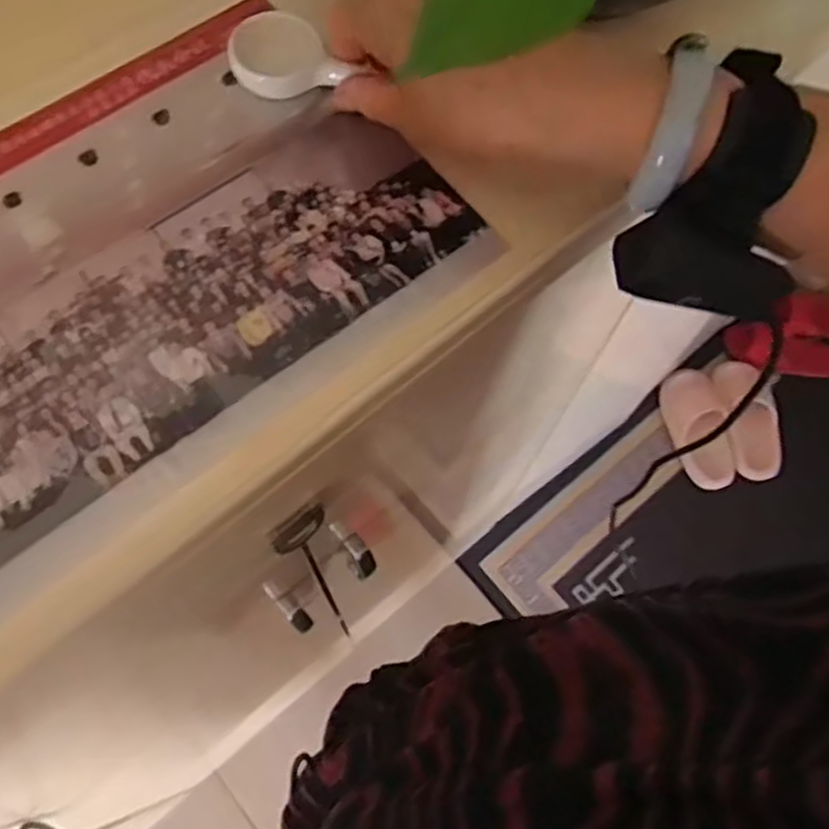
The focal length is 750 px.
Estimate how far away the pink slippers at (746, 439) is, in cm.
158.4
